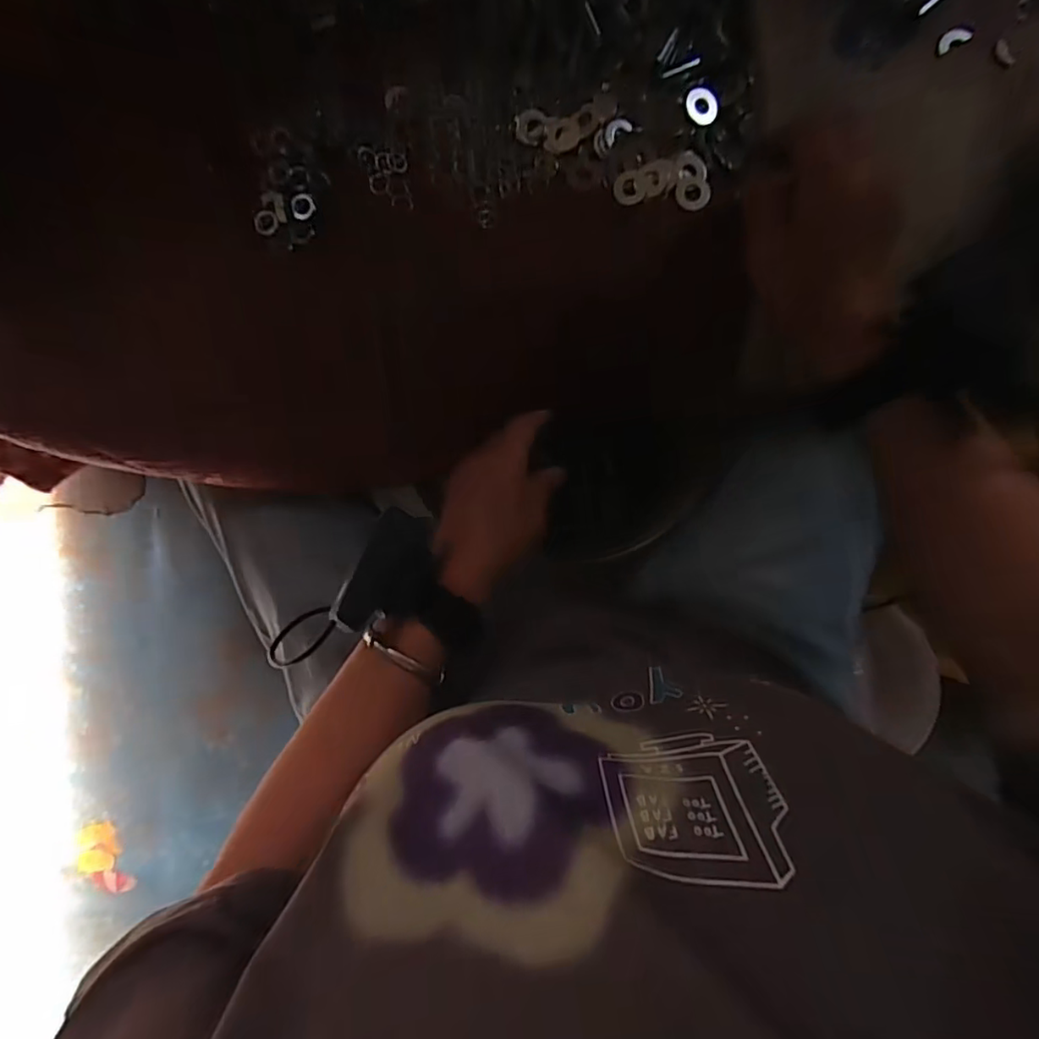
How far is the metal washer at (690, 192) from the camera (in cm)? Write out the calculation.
Opposite edges: (688, 172), (688, 211)
Physical span ~ 2.5 cm
Span in the image = 211 - 172 = 39 px
Focal length ~ 570 px
Depth = focal length * physical span / span in the image = 570 * 2.5 / 39 = 36.5 cm
